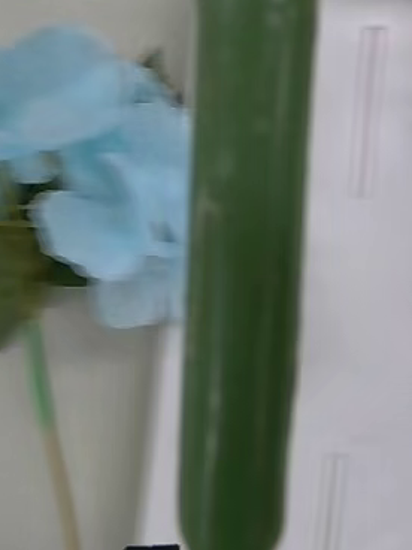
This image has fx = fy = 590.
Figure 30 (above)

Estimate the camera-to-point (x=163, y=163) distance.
21.8 centimeters

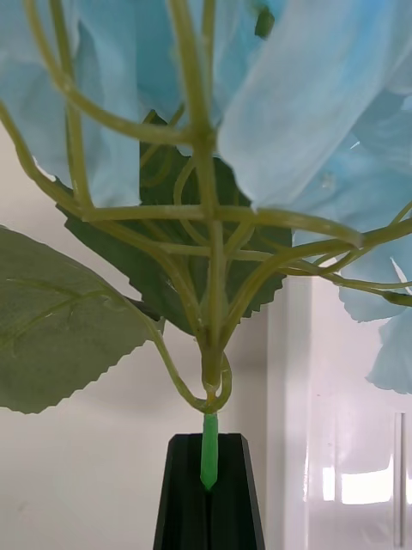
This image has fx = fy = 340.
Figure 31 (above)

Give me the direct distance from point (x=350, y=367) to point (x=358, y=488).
6.7 centimeters

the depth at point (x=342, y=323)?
18.8 centimeters

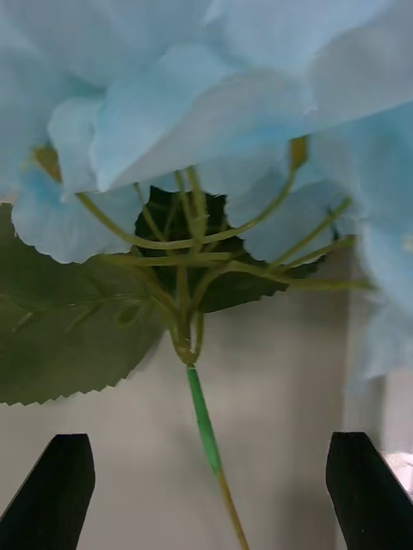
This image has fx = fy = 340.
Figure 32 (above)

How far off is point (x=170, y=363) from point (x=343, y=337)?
7.4 centimeters

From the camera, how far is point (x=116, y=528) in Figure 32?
15.5 centimeters

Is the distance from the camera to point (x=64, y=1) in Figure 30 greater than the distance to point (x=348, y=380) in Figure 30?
yes

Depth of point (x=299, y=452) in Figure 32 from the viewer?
14.6 centimeters

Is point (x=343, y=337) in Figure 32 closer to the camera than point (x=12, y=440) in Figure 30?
yes

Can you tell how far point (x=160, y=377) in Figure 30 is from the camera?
25.4 centimeters

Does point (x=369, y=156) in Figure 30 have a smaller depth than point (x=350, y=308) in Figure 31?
no

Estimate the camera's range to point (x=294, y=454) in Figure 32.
14.6 centimeters

